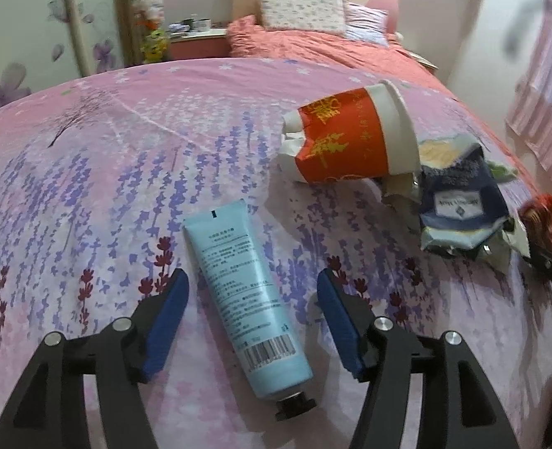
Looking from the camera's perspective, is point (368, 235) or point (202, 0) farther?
point (202, 0)

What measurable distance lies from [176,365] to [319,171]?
129mm

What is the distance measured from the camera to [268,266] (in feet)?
0.409

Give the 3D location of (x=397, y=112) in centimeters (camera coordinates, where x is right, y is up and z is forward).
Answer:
(6.9, 6.1, 12.1)

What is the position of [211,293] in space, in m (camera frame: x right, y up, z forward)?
(-0.030, -0.033, 0.117)

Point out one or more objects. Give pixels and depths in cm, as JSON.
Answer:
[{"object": "crushed red paper cup", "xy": [351, 138], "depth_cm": 13.1}, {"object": "pink flowered tablecloth", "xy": [70, 191], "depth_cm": 14.8}, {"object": "light blue tube", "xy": [246, 296], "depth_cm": 10.9}, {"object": "dark blue wrapper", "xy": [459, 208], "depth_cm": 11.1}]

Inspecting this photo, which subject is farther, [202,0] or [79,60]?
[202,0]

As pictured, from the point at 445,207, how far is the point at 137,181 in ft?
0.647

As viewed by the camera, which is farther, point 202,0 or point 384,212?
point 202,0

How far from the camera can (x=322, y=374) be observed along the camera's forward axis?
0.105 meters

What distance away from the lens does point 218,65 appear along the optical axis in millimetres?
301

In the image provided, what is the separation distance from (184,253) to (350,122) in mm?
121

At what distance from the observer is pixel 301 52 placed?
1160 mm

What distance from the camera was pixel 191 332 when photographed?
0.110m

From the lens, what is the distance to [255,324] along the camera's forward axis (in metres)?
0.101

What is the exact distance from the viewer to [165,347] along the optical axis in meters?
0.078

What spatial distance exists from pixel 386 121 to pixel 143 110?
9.00 inches

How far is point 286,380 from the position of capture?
88 millimetres
